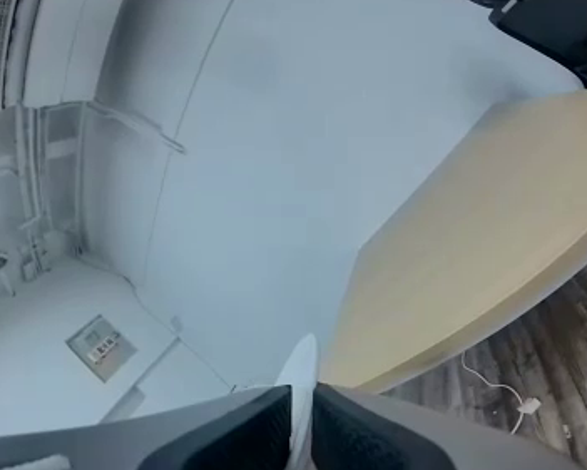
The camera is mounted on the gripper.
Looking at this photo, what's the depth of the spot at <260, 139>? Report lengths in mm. Approx. 1387 mm.
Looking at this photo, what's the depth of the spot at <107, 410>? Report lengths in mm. Approx. 1663 mm.
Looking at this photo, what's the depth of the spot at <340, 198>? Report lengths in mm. Approx. 1359 mm.
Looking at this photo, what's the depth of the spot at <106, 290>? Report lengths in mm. Approx. 2385 mm.
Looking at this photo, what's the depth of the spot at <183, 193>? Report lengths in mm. Approx. 1740 mm.
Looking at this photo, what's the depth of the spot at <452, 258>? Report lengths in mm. Approx. 489 mm.
